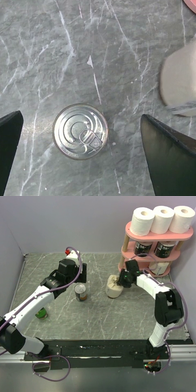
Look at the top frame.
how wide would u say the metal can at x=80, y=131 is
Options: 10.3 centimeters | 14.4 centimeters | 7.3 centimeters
7.3 centimeters
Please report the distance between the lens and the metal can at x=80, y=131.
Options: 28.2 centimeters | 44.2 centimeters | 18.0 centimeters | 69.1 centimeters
28.2 centimeters
